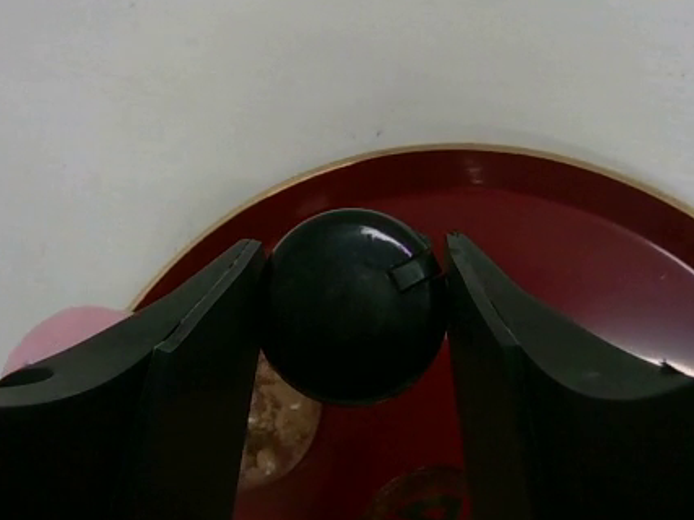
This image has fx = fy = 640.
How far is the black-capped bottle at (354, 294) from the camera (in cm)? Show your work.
Real size ≈ 4.1 cm
Edge pixels: (354, 208), (354, 403)
Apparent size = 403 - 208 = 195 px
Depth = focal length × real size / apparent size = 640 × 4.1 / 195 = 13.5 cm
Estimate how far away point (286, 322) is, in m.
0.135
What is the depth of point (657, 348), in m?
0.226
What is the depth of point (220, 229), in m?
0.256
